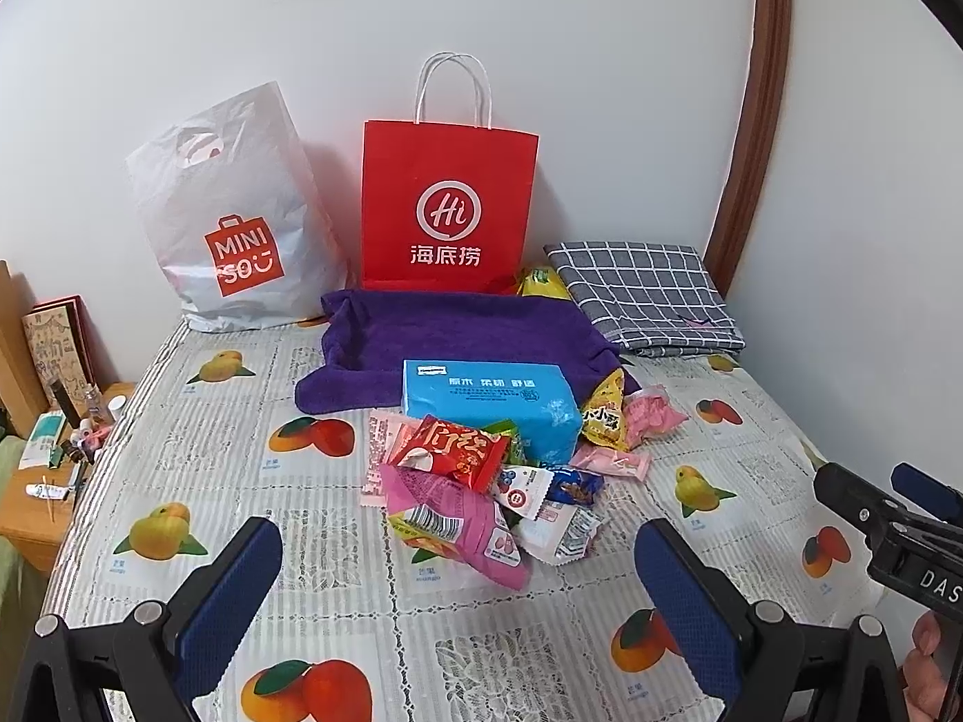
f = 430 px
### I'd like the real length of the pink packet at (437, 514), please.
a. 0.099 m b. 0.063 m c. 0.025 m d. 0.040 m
a

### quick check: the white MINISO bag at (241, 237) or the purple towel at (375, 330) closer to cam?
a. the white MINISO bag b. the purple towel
a

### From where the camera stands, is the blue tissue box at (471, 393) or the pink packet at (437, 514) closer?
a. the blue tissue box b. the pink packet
b

